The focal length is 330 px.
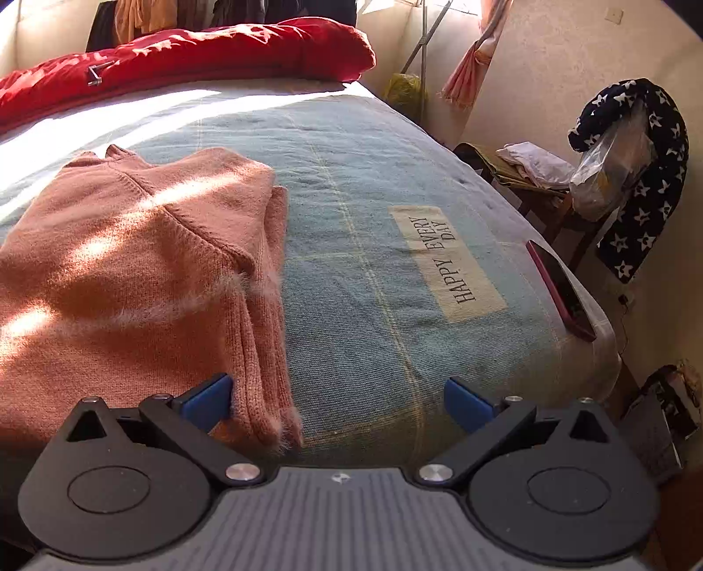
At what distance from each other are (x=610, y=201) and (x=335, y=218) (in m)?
0.756

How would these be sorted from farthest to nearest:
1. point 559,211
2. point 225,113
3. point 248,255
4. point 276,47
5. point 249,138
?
point 559,211 > point 276,47 > point 225,113 > point 249,138 > point 248,255

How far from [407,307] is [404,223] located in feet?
0.377

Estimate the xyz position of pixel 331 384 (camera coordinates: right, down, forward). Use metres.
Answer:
(-0.007, 0.051, 0.203)

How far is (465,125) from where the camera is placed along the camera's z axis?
165.4 centimetres

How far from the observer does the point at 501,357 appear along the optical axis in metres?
0.250

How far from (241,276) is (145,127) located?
430 mm

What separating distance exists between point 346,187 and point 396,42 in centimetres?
260.5

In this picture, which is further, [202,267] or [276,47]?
[276,47]

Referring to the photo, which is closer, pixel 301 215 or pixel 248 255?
pixel 248 255

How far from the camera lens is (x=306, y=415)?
187 millimetres

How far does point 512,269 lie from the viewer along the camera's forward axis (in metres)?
0.334

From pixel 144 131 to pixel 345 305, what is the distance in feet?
1.390

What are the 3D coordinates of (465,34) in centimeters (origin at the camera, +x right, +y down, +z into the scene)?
(76.7, -167.4, 142.2)

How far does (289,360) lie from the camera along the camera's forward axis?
8.11 inches

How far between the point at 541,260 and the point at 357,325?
0.971ft

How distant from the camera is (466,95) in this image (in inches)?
61.10

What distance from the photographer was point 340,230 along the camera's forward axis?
30.2 centimetres

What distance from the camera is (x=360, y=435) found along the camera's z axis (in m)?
0.191

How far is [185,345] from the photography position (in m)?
0.153

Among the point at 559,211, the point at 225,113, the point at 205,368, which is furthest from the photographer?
the point at 559,211

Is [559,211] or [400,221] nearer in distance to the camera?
[400,221]

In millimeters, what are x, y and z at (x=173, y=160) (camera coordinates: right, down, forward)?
(-199, -170, 325)
